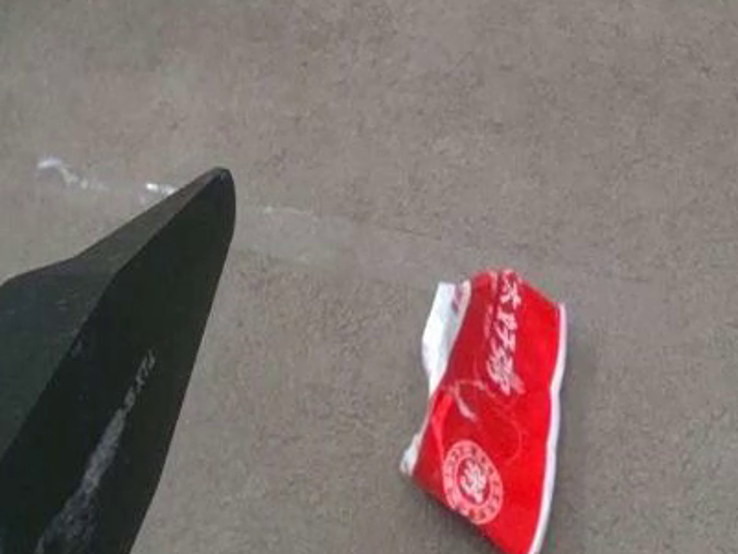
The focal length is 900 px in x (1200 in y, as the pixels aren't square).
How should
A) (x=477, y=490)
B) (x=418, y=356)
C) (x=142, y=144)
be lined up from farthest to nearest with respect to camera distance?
(x=142, y=144), (x=418, y=356), (x=477, y=490)

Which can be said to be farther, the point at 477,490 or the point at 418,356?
the point at 418,356

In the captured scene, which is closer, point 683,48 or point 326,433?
point 326,433

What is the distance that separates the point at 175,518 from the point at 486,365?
0.648 feet

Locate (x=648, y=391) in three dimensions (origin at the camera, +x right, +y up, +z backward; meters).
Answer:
(0.197, -0.062, -0.614)

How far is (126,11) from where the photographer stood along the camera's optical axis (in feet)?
3.007

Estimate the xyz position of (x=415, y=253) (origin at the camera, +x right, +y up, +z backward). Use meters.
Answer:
(0.038, 0.014, -0.705)

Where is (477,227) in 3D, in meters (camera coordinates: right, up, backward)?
(0.089, 0.029, -0.719)

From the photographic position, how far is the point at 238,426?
0.612 m

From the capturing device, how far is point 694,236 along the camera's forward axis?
70.2 cm

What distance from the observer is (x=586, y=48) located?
34.00 inches

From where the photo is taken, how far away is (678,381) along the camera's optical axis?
2.022ft

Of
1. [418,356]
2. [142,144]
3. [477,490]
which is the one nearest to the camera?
[477,490]

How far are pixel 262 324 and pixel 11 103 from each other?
31.3 centimetres

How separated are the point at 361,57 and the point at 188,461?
0.375m

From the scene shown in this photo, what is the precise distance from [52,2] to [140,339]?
2.914 ft

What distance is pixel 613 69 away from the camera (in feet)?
2.760

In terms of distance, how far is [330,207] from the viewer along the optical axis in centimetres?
74.0

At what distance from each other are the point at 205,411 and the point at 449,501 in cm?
18.3

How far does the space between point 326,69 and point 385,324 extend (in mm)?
260

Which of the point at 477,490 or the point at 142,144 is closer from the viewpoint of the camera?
the point at 477,490

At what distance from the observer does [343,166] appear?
771mm

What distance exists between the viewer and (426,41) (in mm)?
877
